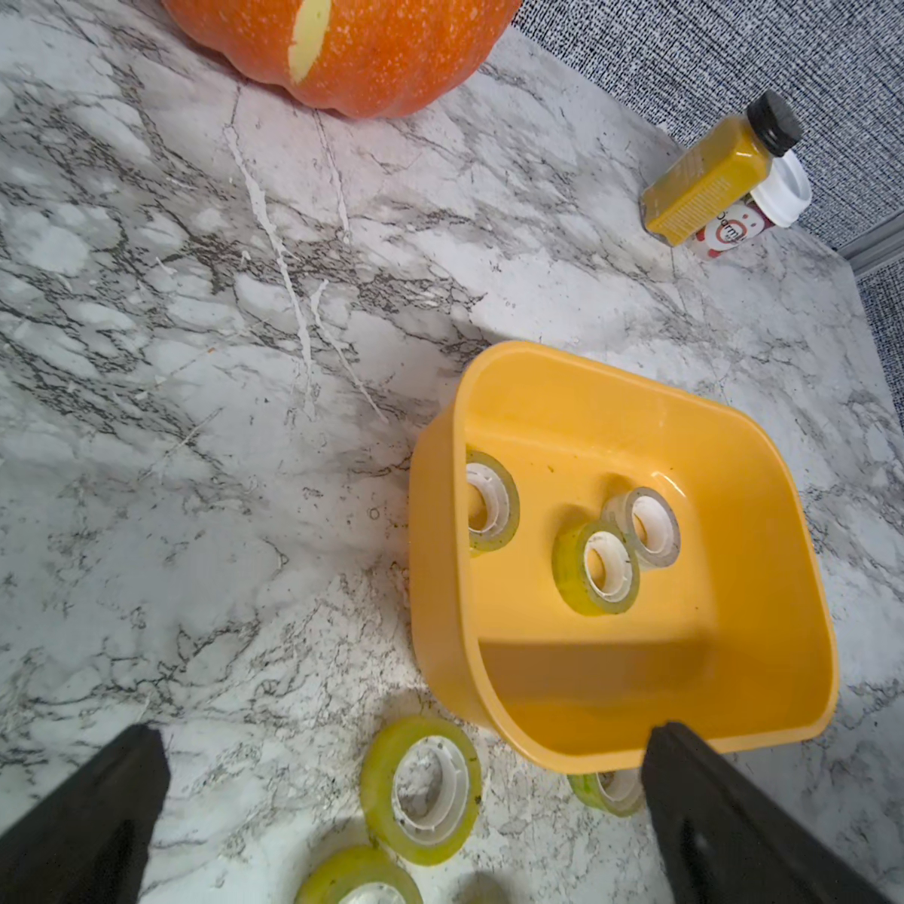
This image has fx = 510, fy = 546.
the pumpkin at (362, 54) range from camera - 22.8 cm
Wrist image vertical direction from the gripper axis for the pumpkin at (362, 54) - up
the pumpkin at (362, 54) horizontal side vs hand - left
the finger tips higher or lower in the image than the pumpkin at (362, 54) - lower
